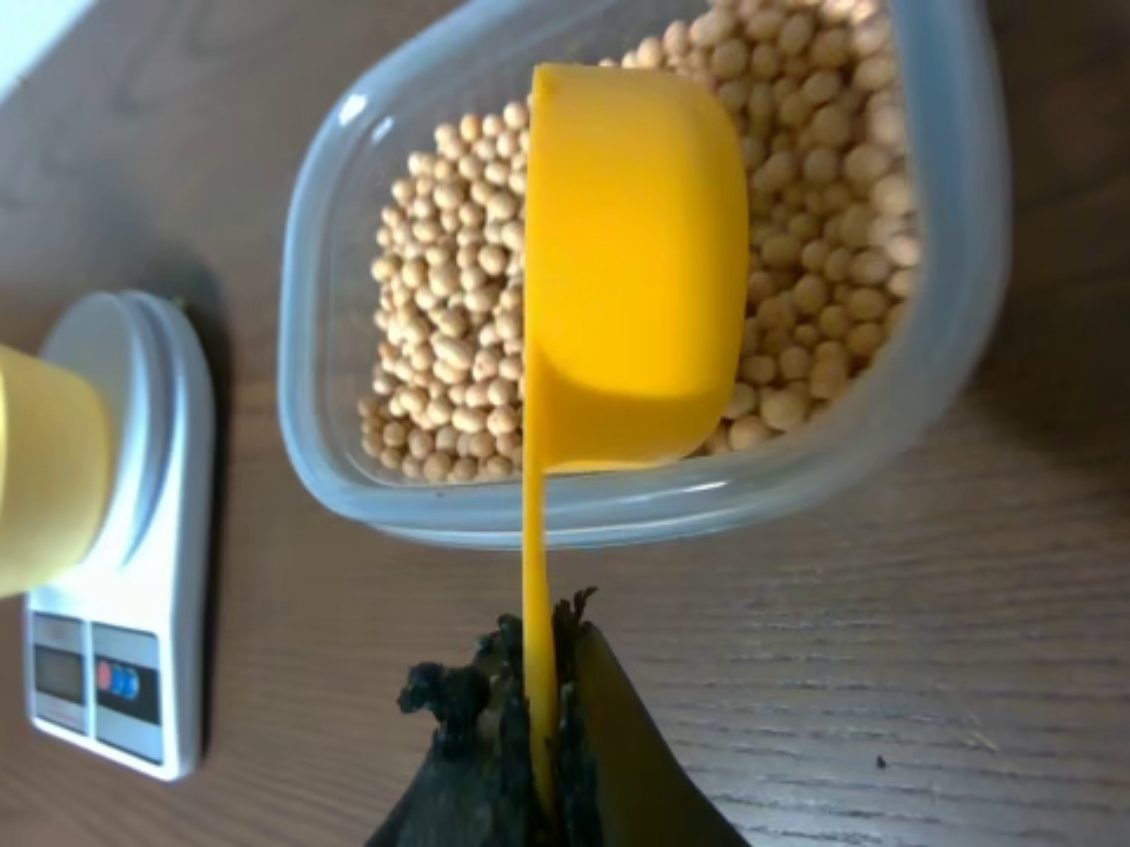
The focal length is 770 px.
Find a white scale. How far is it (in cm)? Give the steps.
Pixel: (116, 615)
Endpoints: (109, 758), (129, 293)
Size in the image = √((129 - 109)² + (758 - 293)²) = 465 px
Real size ≈ 21.6 cm
Distance from the camera = focal length × real size / size in the image = 770 × 21.6 / 465 = 35.8 cm
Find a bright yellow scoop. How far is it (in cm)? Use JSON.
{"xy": [634, 259], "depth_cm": 10.7}
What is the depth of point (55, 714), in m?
0.385
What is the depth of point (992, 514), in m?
0.161
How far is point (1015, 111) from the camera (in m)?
0.168
